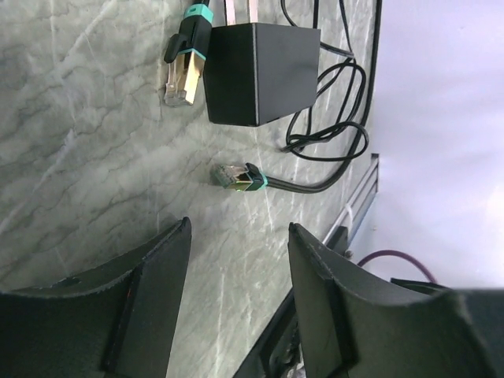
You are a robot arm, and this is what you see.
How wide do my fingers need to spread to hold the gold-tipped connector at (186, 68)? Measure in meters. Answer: Looks like 0.012 m.
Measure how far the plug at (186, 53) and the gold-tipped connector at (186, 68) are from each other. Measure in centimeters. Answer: Close to 0.7 cm.
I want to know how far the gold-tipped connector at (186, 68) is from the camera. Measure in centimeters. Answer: Around 12.4 cm.
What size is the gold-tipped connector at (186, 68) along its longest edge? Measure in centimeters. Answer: Estimated 2.1 cm.
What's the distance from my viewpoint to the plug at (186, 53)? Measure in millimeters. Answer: It's about 124 mm away.
